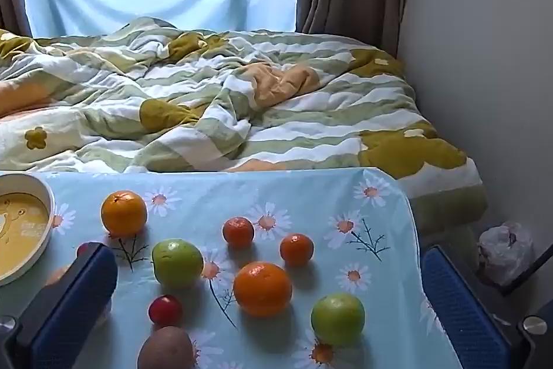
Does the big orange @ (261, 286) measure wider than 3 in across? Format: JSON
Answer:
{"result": false}
